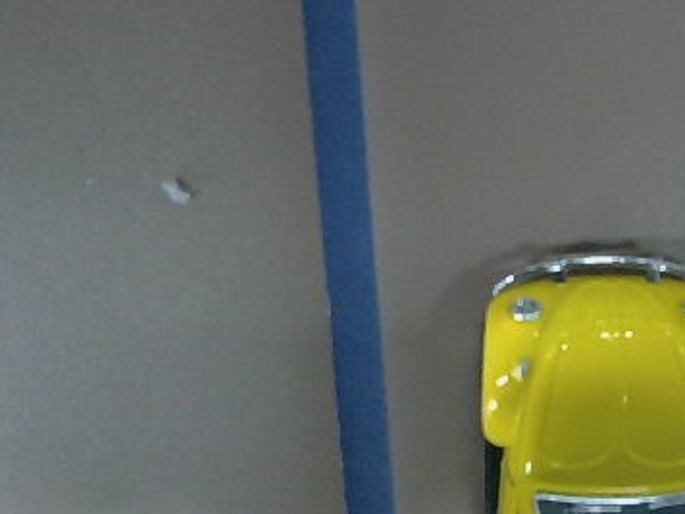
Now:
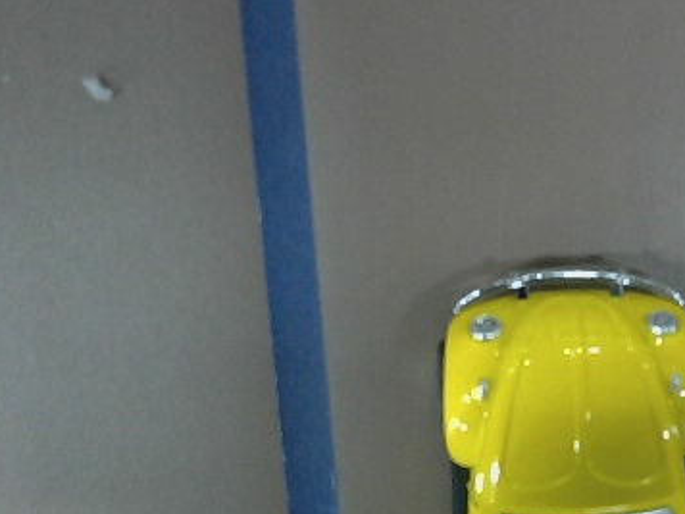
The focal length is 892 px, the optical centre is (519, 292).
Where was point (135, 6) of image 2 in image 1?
[212, 113]
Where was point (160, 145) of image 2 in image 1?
[235, 241]
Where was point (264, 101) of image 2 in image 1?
[333, 199]
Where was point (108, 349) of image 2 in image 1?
[185, 431]
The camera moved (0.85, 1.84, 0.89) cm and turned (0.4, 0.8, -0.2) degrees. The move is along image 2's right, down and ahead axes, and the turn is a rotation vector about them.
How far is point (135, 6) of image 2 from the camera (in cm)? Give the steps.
Same point in image 1: (212, 113)
Lens distortion: small
With the camera's turn undone = (212, 113) rotated by (-0.4, -0.8, 0.2) degrees = (199, 118)
Parallax in y = 118 - 6 = 112 px
Pixels from centre = 118 - 292 = -174 px
Depth = (focal length * move down - pixels from centre * move ahead) / parallax = (892 * 1.84 - (-174) * 0.89) / 112 = (1641.28 - (-154.86)) / 112 = 1796.14 / 112 = 16.0 cm
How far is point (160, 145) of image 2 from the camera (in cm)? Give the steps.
Same point in image 1: (235, 241)
Lens distortion: small
With the camera's turn undone = (235, 241) rotated by (-0.4, -0.8, 0.2) degrees = (222, 246)
Parallax in y = 246 - 145 = 101 px
Pixels from centre = 246 - 292 = -46 px
Depth = (focal length * move down - pixels from centre * move ahead) / parallax = (892 * 1.84 - (-46) * 0.89) / 101 = (1641.28 - (-40.94)) / 101 = 1682.22 / 101 = 16.7 cm
